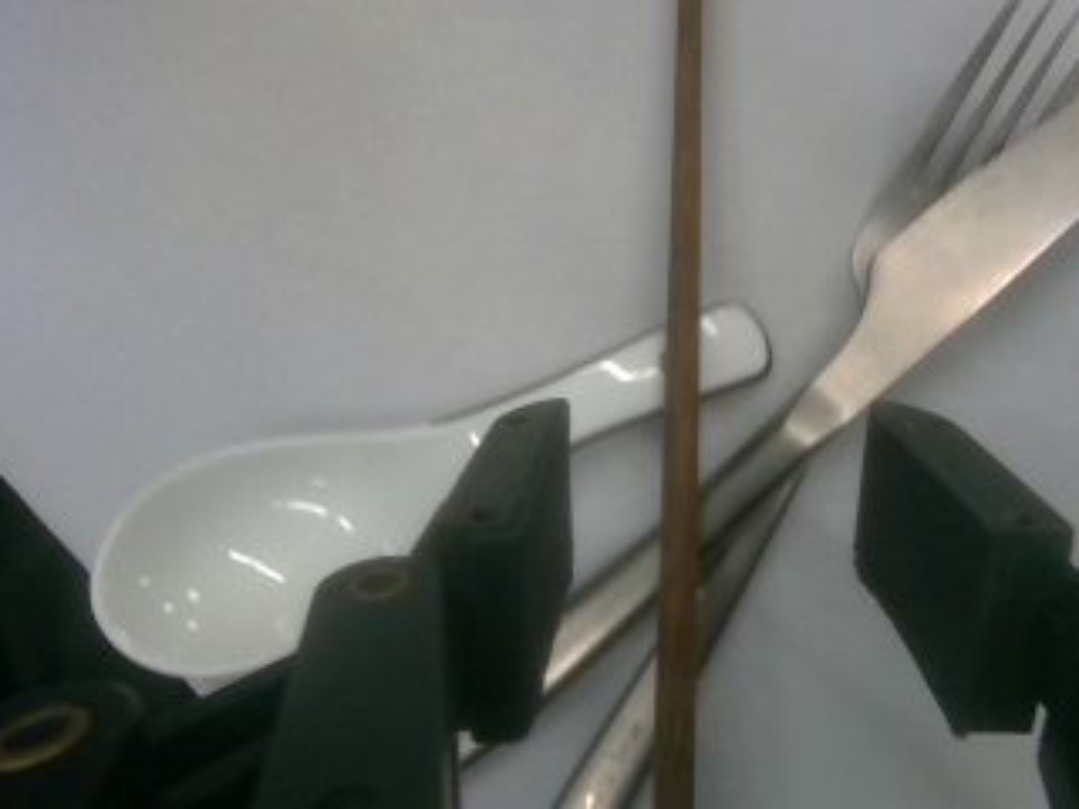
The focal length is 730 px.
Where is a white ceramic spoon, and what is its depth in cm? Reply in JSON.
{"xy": [227, 541], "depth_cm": 14.2}
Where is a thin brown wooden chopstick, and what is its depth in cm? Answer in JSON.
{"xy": [679, 648], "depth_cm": 13.8}
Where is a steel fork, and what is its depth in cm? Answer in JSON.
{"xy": [611, 766], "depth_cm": 14.0}
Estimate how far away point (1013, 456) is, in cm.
14.4
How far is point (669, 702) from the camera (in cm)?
13.8
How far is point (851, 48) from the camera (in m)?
0.16
